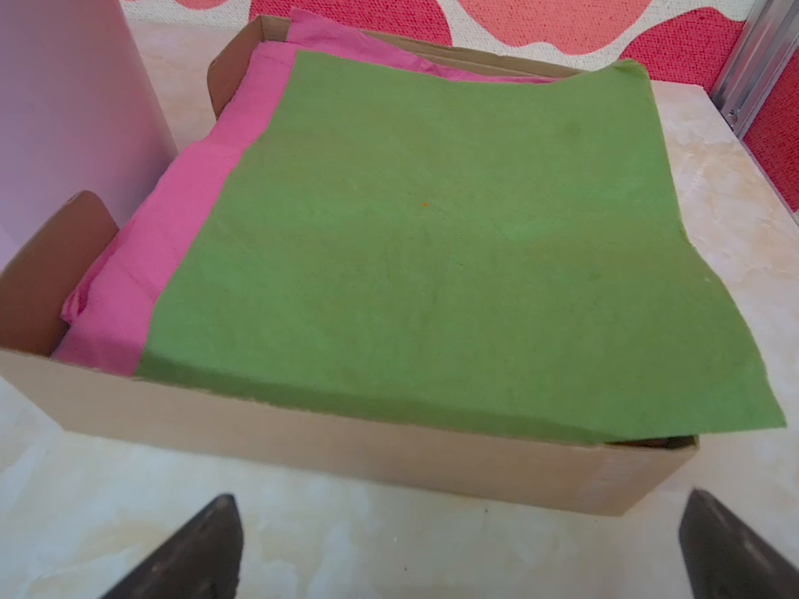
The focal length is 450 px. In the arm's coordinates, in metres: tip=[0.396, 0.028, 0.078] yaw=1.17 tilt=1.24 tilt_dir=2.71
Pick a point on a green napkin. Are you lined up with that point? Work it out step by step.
Green napkin: at (442, 263)
Going straight down, the gripper lands at: (431, 587)
Offset right in the picture ≈ -0.004 m
Offset up in the picture ≈ 0.091 m
Picture right, in the arm's axes = (cos(yaw), sin(yaw)) = (cos(1.17), sin(1.17)) = (0.390, 0.921)
Picture up, in the arm's axes = (-sin(yaw), cos(yaw)) = (-0.921, 0.390)
Move = offset right * picture right + offset up * picture up = -0.004 * (0.390, 0.921) + 0.091 * (-0.921, 0.390) = (-0.085, 0.032) m
New position = tip + move = (0.396, 0.028) + (-0.085, 0.032) = (0.311, 0.060) m
Distance to move = sqrt((-0.085)^2 + 0.032^2) = 0.091 m
Lined up (within 0.02 m)? 0.091 >= 0.02, so no
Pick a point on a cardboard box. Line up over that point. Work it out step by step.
Cardboard box: at (13, 327)
Going straight down, the gripper lands at: (431, 587)
Offset right in the picture ≈ -0.128 m
Offset up in the picture ≈ 0.049 m
Picture right, in the arm's axes = (cos(yaw), sin(yaw)) = (cos(1.17), sin(1.17)) = (0.390, 0.921)
Picture up, in the arm's axes = (-sin(yaw), cos(yaw)) = (-0.921, 0.390)
Move = offset right * picture right + offset up * picture up = -0.128 * (0.390, 0.921) + 0.049 * (-0.921, 0.390) = (-0.095, -0.099) m
New position = tip + move = (0.396, 0.028) + (-0.095, -0.099) = (0.301, -0.071) m
Distance to move = sqrt((-0.095)^2 + (-0.099)^2) = 0.137 m
Already lined up (within 0.02 m)? 0.137 >= 0.02, so no
